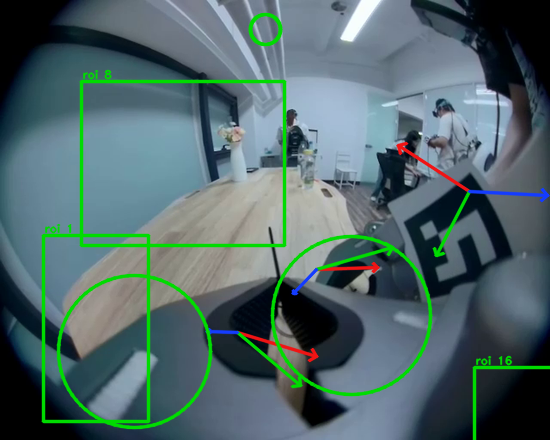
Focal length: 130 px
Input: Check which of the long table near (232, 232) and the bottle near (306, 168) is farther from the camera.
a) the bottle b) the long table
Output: a
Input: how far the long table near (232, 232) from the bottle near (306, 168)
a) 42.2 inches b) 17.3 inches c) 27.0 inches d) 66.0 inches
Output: b
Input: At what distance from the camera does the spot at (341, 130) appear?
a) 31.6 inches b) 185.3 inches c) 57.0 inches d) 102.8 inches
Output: d
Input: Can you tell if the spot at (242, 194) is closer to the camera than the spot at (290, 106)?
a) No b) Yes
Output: b
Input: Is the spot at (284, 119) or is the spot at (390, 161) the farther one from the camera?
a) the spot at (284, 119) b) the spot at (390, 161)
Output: a
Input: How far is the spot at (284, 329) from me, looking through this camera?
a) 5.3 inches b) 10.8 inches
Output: a
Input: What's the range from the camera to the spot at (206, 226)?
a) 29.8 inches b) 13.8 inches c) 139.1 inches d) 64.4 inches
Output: b
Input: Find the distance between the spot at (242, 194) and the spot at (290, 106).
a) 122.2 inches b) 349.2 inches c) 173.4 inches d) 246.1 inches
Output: a
